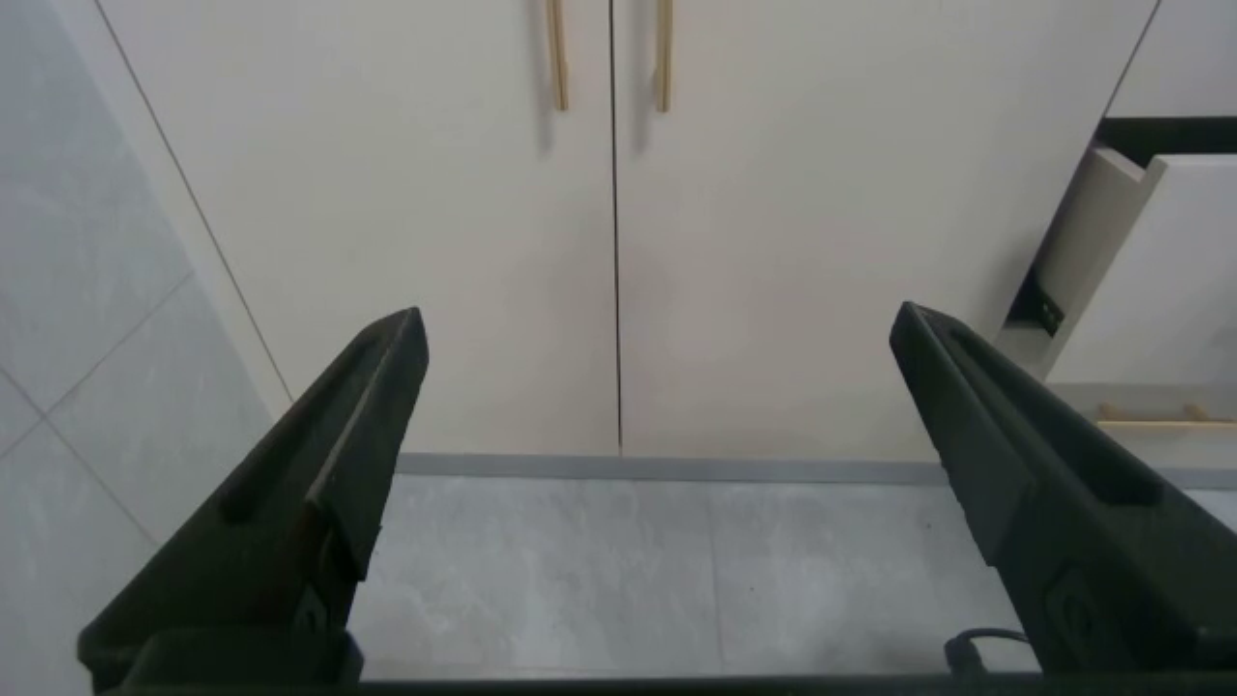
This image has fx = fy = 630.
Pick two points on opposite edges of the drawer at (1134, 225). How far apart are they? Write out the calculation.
Physical size ≈ 24.8 cm
Edge pixels: (1134, 122), (1134, 383)
Size in the image = 383 - 122 = 261 px
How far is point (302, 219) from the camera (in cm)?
60.2
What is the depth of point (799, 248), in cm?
61.2
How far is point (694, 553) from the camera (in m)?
0.824
